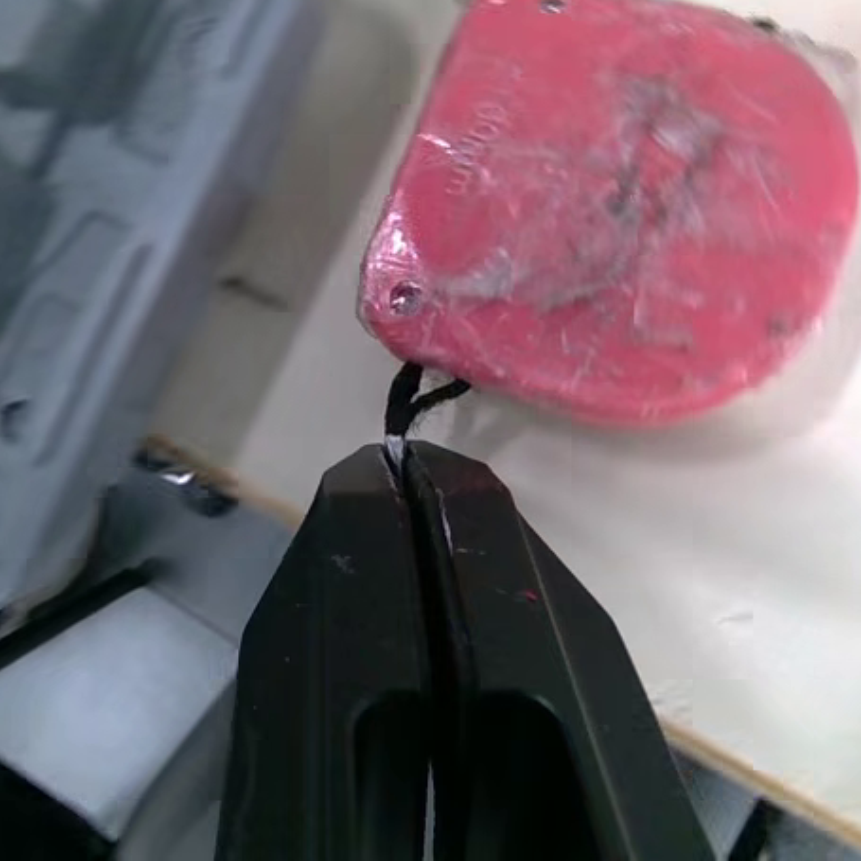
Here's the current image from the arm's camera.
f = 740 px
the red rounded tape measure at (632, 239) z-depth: 92 millimetres
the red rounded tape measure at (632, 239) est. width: 56 millimetres
